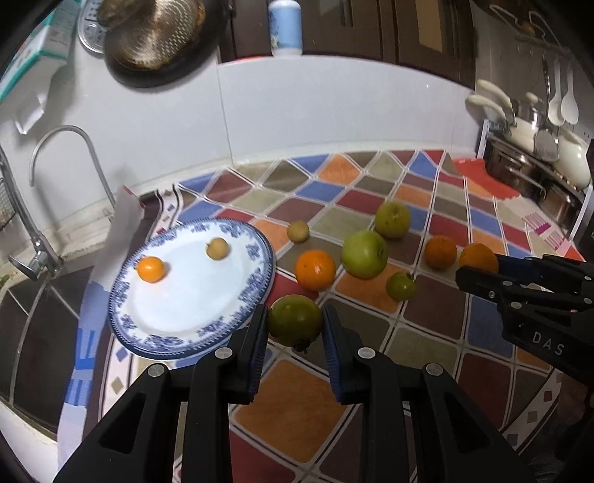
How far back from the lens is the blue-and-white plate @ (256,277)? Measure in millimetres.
235
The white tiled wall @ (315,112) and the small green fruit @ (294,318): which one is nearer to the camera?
small green fruit
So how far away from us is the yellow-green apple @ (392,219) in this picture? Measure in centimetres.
25.5
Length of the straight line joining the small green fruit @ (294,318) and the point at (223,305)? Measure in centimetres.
13.4
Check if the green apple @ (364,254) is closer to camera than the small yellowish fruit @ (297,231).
Yes
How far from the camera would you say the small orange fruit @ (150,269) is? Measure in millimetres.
233
